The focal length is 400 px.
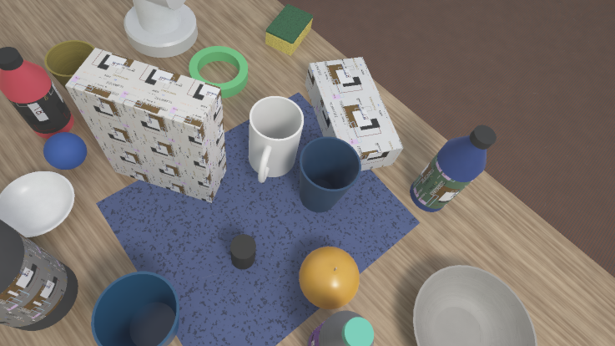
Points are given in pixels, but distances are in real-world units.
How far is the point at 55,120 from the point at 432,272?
625 mm

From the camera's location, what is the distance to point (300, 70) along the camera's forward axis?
77.8 cm

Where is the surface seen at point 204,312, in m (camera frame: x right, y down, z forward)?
(-0.141, 0.190, 0.551)

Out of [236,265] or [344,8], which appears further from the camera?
[344,8]

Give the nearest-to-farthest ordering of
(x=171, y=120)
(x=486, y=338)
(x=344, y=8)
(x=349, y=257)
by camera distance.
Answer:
(x=171, y=120), (x=349, y=257), (x=486, y=338), (x=344, y=8)

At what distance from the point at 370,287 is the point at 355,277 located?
0.248 feet

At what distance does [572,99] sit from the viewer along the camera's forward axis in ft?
5.904

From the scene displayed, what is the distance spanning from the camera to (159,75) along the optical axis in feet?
1.534

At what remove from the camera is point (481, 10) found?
6.594ft

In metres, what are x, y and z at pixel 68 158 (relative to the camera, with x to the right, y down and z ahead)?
(-0.349, -0.021, 0.580)

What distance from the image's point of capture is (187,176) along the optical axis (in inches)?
22.20

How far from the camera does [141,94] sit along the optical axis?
451 millimetres

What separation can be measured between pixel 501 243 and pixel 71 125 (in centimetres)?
72.9

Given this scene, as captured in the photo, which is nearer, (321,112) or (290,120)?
(290,120)

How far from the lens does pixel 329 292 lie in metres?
0.519

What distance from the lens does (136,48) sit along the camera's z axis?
2.405ft

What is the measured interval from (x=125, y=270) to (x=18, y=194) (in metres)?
0.197
